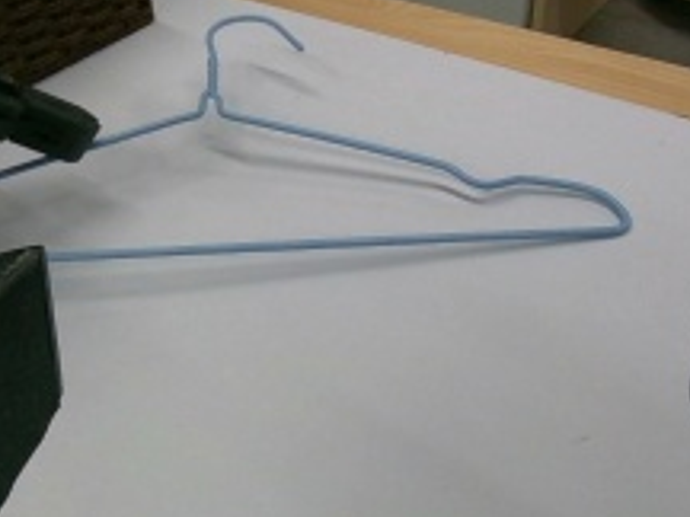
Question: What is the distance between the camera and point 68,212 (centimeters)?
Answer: 35.5 cm

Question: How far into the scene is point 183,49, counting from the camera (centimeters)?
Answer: 48.3 cm

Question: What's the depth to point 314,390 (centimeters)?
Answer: 26.8 cm

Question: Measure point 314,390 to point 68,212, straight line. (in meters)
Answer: 0.175 m

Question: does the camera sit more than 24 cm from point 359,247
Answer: yes

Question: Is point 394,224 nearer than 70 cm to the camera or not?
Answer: yes

